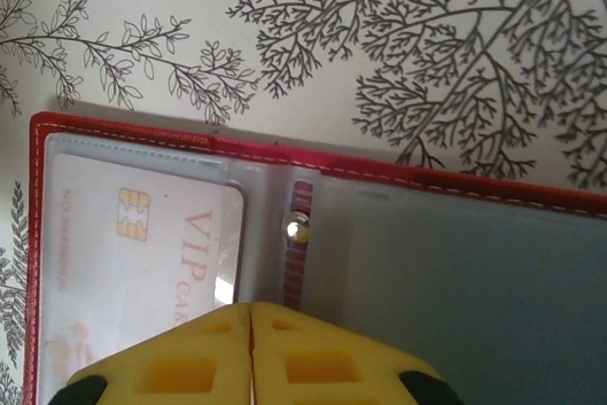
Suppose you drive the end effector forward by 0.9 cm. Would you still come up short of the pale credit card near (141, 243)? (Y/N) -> Y
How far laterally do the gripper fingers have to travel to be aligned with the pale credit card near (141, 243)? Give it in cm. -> left 2.7
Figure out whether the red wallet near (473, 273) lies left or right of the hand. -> right
